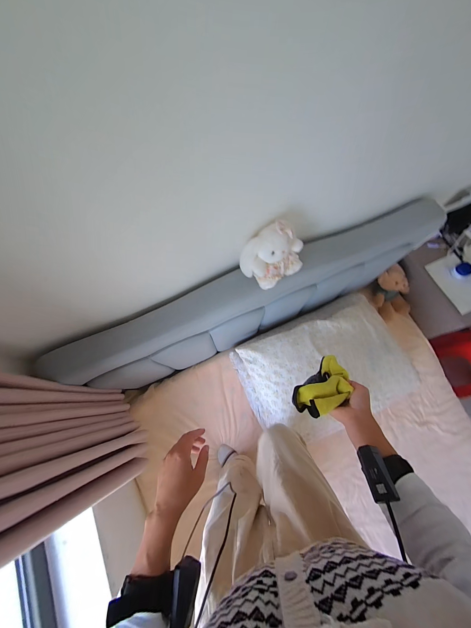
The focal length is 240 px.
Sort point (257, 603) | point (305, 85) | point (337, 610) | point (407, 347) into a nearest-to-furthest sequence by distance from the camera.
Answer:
point (337, 610), point (257, 603), point (305, 85), point (407, 347)

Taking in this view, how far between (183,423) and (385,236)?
109.7 centimetres

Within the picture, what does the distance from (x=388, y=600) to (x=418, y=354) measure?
1249 millimetres

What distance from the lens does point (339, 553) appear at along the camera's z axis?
266 millimetres

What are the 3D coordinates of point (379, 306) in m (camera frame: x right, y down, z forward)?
(0.704, -0.038, 1.186)

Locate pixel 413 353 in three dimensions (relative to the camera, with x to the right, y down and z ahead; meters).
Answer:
(0.881, 0.195, 1.202)

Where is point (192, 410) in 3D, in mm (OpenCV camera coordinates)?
(-195, 436, 1098)

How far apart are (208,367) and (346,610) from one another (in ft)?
3.115

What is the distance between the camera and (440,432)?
1105mm

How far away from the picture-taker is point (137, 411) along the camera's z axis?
1042 millimetres

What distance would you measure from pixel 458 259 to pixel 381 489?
111.2 cm

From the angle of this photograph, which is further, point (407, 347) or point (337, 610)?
point (407, 347)

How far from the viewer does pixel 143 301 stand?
2.888 ft

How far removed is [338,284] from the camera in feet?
3.156

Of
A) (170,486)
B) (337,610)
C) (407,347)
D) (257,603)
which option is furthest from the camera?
(407,347)

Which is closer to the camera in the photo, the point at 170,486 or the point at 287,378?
the point at 170,486

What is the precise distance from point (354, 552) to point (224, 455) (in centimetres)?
93.8

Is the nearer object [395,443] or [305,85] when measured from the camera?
[305,85]

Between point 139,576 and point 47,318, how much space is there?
58.7 centimetres

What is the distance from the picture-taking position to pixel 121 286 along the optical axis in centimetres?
81.3

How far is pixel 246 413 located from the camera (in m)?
1.121

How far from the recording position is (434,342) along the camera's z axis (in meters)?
1.427

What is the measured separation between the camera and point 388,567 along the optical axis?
0.230 metres
